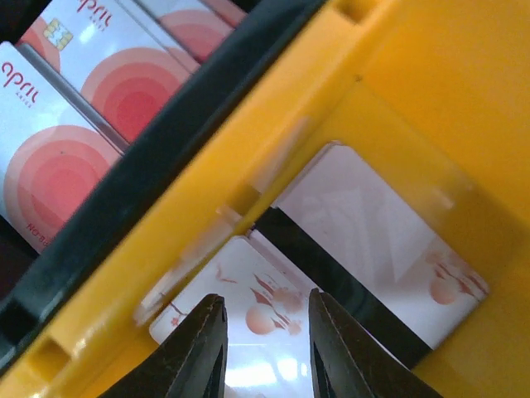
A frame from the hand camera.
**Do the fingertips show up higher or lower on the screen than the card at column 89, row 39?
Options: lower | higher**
lower

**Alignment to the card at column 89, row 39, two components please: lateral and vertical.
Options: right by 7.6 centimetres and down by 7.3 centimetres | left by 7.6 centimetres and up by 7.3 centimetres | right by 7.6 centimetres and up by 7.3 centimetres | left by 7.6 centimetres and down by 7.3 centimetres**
left by 7.6 centimetres and up by 7.3 centimetres

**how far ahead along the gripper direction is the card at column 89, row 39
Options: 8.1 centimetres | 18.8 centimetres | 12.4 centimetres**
8.1 centimetres

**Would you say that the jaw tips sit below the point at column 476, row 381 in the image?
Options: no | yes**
no

